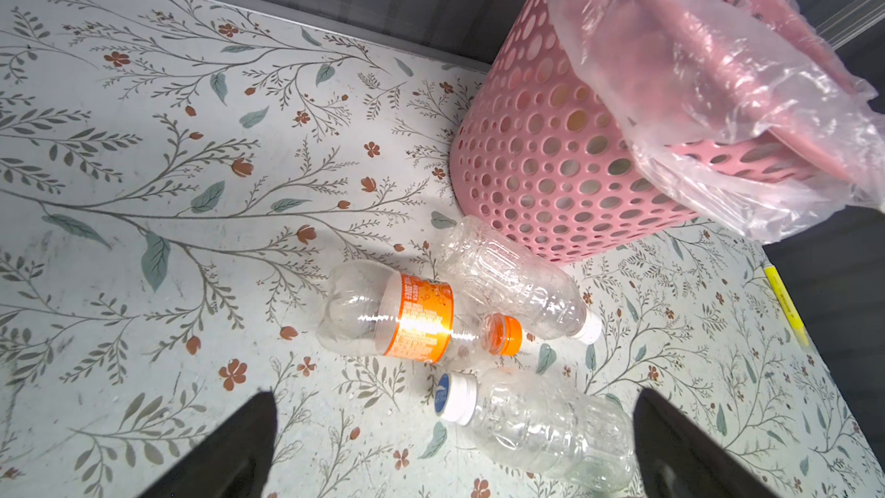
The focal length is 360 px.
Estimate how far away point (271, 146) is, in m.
0.320
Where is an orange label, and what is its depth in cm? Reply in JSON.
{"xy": [426, 302], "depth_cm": 25.9}
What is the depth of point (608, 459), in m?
0.285
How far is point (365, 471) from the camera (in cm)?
24.9
